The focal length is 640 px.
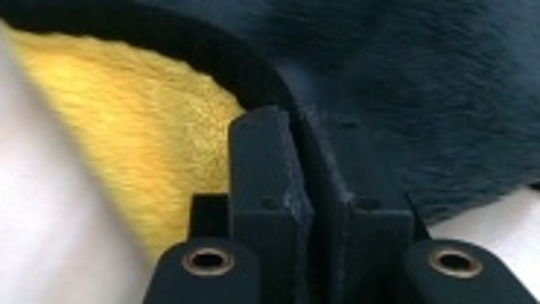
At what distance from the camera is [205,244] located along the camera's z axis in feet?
0.247

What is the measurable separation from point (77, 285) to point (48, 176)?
0.098ft

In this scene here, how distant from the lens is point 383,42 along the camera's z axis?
13.1 centimetres

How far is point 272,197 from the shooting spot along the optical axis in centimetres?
8.0

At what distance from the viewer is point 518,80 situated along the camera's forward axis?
0.383 feet

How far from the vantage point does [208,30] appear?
13.1 centimetres

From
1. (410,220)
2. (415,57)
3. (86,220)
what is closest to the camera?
(410,220)

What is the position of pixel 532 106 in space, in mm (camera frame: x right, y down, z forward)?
(47, -8, 116)

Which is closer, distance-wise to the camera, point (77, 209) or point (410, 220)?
point (410, 220)

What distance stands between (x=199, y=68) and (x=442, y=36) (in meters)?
0.050

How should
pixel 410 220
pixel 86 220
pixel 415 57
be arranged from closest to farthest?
pixel 410 220 < pixel 415 57 < pixel 86 220

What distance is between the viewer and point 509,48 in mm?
117

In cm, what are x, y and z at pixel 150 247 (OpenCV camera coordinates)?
(-2.3, 1.8, 12.3)

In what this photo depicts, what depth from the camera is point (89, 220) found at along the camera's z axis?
15.4 centimetres

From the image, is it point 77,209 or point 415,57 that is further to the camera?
point 77,209

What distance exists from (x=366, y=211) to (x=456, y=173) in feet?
0.171

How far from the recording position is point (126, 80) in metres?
0.136

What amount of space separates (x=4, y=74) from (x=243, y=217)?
0.406 feet

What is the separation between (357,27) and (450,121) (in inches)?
1.14

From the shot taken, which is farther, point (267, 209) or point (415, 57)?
point (415, 57)

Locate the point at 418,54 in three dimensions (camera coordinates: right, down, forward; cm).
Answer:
(2.9, -1.9, 12.5)

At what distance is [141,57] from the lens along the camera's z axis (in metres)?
0.138
